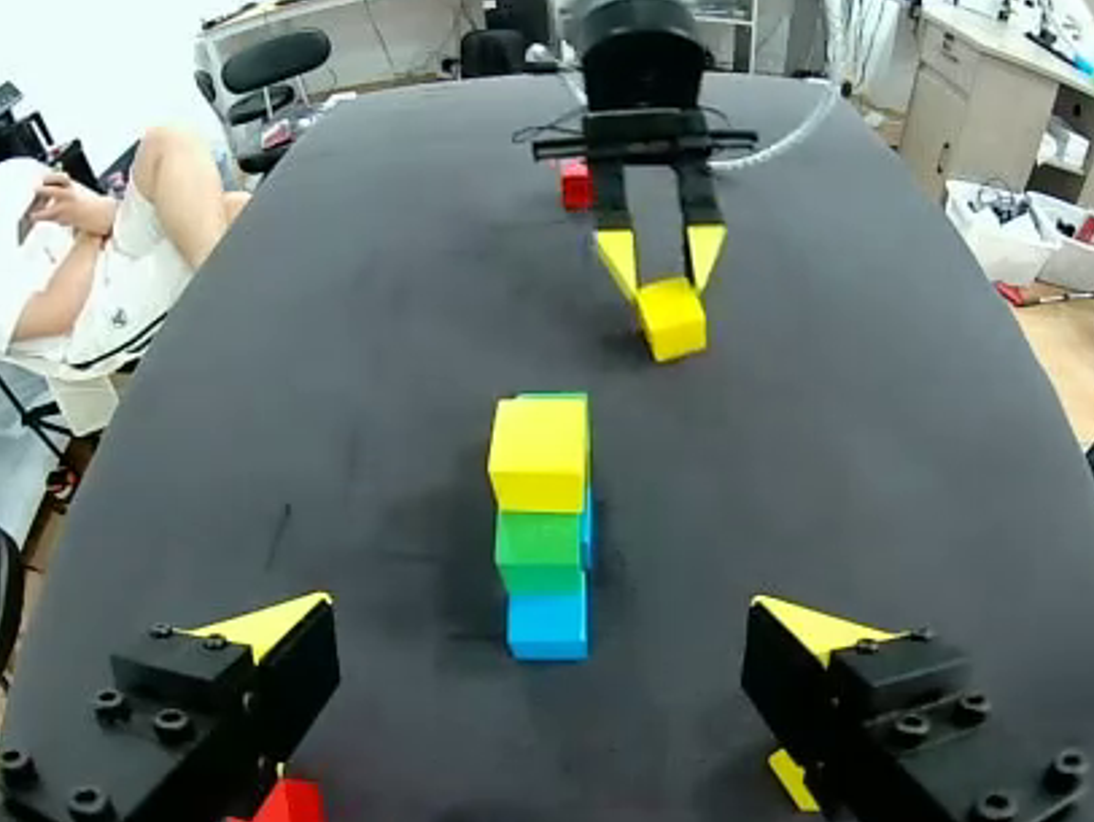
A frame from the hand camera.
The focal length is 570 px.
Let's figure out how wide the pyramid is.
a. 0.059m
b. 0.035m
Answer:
b
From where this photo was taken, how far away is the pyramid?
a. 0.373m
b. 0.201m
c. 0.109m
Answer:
b
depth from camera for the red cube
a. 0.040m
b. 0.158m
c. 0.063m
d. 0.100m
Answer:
b
